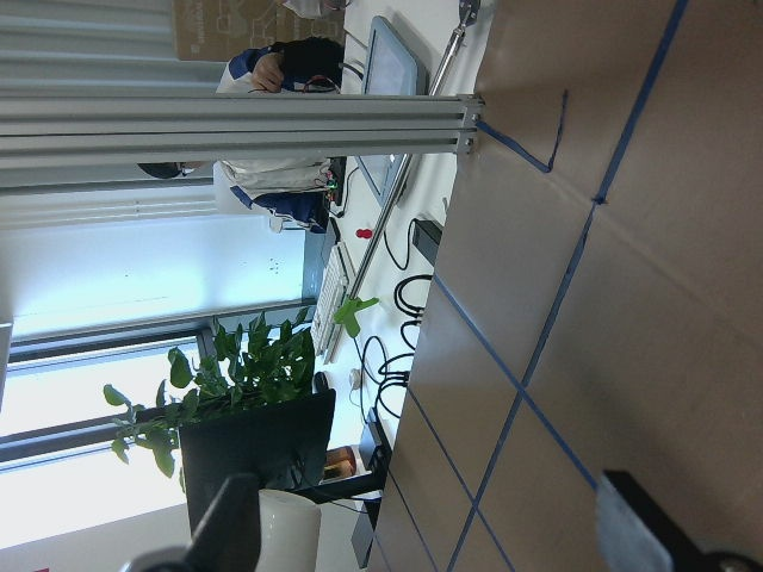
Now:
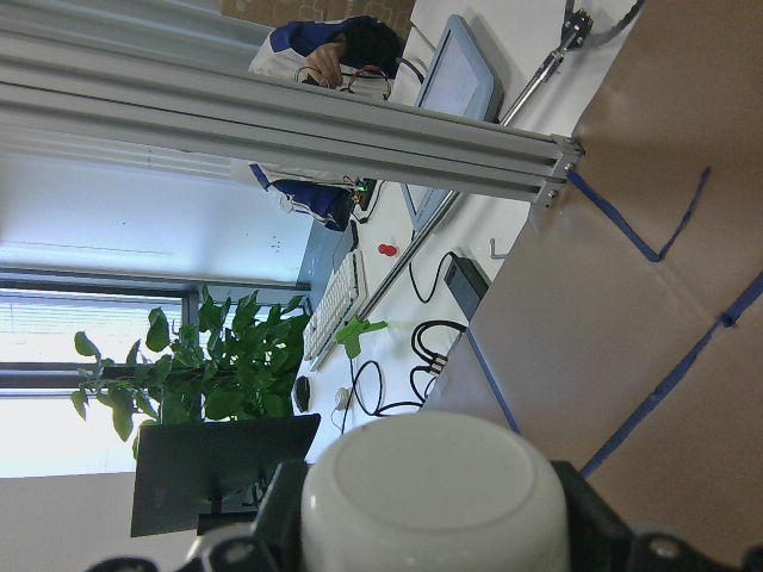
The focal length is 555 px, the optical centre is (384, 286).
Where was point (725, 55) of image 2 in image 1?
[558, 3]
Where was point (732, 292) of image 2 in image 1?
[598, 178]
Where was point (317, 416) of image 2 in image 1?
[333, 391]
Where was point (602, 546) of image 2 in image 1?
on the gripper
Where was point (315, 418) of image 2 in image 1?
[331, 393]
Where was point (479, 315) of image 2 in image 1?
[439, 257]
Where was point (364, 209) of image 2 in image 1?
[338, 204]
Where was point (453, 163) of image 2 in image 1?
[380, 132]
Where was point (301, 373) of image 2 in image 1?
[316, 370]
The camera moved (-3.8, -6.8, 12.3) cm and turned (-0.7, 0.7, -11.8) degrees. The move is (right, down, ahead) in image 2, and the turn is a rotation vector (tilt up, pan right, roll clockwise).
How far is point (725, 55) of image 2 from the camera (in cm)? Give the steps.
Same point in image 1: (558, 3)
Lens distortion: small
Without the rotation = (558, 3) rotated by (0.7, -0.7, 11.8) degrees = (606, 37)
Shift in x = 606 - 725 = -119 px
Pixels from centre = 606 - 384 = 222 px
Depth = (focal length * move right - pixels from centre * move ahead) / shift = (555 * (-3.8) - 222 * 12.3) / (-119) = (-2109 - 2730.6) / (-119) = -4839.6 / (-119) = 40.7 cm
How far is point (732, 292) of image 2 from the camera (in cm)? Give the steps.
Same point in image 1: (598, 178)
Lens distortion: small
Without the rotation = (598, 178) rotated by (0.7, -0.7, 11.8) degrees = (609, 217)
Shift in x = 609 - 732 = -123 px
Pixels from centre = 609 - 384 = 225 px
Depth = (focal length * move right - pixels from centre * move ahead) / shift = (555 * (-3.8) - 225 * 12.3) / (-123) = (-2109 - 2767.5) / (-123) = -4876.5 / (-123) = 39.6 cm
